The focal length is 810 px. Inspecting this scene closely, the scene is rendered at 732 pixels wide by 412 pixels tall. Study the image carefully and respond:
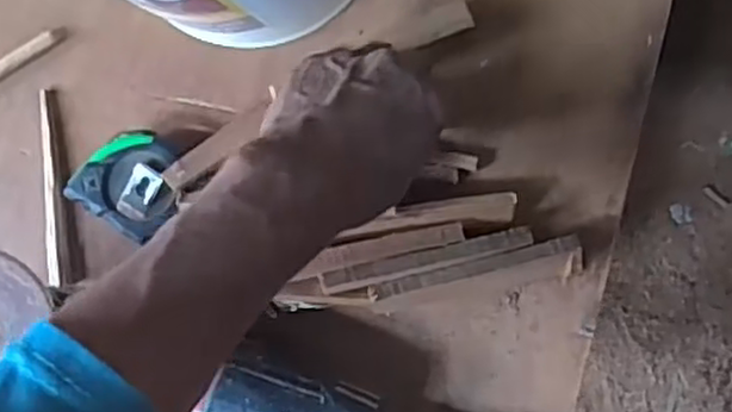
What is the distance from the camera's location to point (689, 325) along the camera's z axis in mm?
1149

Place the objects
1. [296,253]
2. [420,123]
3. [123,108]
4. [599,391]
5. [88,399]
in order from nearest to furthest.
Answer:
[88,399], [296,253], [420,123], [123,108], [599,391]

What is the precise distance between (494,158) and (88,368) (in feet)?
0.960

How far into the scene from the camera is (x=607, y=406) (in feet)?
3.848

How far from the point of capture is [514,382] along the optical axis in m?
0.500

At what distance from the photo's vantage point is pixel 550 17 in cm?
49.7

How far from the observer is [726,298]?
1.141m

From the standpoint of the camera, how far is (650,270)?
1177 millimetres

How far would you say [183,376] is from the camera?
32.8cm

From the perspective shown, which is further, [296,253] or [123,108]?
[123,108]

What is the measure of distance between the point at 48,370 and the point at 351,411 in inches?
8.44

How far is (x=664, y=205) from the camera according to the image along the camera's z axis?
1.182 meters

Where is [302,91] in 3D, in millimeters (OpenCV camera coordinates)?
(-31, -56, 408)

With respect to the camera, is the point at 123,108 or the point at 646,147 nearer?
the point at 123,108

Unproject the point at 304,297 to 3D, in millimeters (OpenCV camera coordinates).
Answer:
(-37, 55, 494)

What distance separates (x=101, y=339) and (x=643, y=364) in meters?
1.010

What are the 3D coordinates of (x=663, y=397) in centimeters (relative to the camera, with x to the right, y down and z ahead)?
(43.7, 28.0, 115.3)

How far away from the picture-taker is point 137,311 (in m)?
0.313

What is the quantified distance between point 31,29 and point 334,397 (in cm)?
31.8

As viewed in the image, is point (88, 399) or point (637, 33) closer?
point (88, 399)

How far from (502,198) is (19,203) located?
32.2 centimetres

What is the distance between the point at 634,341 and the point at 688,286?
11.2 centimetres

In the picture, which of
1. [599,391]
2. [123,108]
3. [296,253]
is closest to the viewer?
[296,253]
